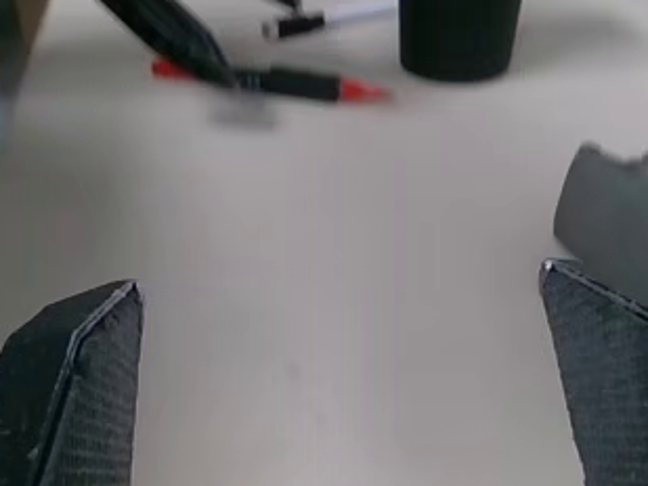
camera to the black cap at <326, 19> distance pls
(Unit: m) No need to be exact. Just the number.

0.51

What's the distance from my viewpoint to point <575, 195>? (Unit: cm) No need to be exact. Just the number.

30

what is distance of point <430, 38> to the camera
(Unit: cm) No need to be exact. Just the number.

43

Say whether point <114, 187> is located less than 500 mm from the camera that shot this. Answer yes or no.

yes

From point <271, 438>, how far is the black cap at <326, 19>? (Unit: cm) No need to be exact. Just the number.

34

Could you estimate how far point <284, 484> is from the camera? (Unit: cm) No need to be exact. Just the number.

22

